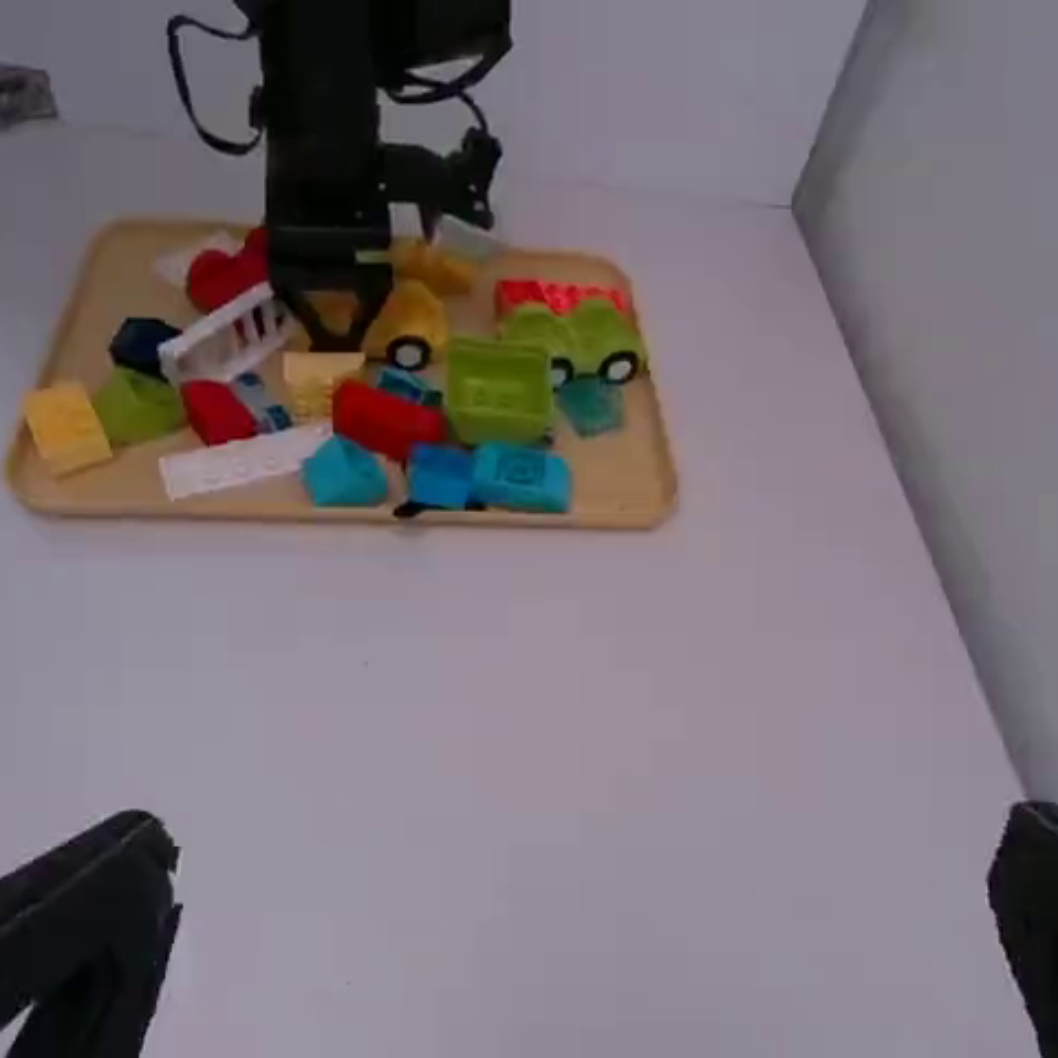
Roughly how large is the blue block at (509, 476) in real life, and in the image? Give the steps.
Physical size ≈ 5.8 cm
Edges: (474, 471), (572, 485)
Size in the image = sqrt((572 - 474)^2 + (485 - 471)^2) = 99 px
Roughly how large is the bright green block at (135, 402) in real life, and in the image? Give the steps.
Physical size ≈ 4.3 cm
Edges: (99, 416), (176, 388)
Size in the image = sqrt((176 - 99)^2 + (416 - 388)^2) = 82 px
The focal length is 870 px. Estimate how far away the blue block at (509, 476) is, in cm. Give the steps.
Distance = focal length * physical size / size in the image = 870 * 5.8 / 99 = 51.0 cm
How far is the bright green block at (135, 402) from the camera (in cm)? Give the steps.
Distance = focal length * physical size / size in the image = 870 * 4.3 / 82 = 45.6 cm
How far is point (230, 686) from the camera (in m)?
0.418
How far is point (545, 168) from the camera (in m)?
0.754
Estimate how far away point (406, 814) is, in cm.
39.6
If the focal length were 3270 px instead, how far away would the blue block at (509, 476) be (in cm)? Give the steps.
Distance = focal length * physical size / size in the image = 3270 * 5.8 / 99 = 191.6 cm
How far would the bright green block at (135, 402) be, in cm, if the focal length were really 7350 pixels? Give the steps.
Distance = focal length * physical size / size in the image = 7350 * 4.3 / 82 = 385.4 cm
